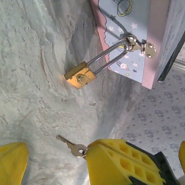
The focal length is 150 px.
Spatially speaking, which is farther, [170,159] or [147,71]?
[170,159]

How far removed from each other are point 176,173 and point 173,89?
0.41 meters

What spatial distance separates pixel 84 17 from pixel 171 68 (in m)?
0.83

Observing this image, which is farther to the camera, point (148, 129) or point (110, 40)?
point (148, 129)

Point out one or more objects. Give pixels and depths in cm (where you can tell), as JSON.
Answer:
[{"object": "tin", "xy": [137, 23], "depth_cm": 12.9}, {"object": "padlock", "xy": [80, 75], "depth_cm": 15.2}, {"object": "key", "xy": [69, 144]}]

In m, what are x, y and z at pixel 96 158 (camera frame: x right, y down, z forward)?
(0.003, 0.052, 0.120)

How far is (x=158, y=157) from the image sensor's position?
169mm

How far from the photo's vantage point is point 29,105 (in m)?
0.14

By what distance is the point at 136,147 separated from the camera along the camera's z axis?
149mm

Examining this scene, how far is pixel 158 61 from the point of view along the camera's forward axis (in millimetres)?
154

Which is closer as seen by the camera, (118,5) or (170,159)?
(118,5)

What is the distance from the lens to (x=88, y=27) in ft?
0.51

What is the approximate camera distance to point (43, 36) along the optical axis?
0.12 metres

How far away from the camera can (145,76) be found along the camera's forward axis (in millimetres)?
190

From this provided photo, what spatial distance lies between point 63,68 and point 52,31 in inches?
1.56

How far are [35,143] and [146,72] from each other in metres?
0.15

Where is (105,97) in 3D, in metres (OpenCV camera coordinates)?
(0.024, 0.010, 0.284)

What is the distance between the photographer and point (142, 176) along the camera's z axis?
116 millimetres
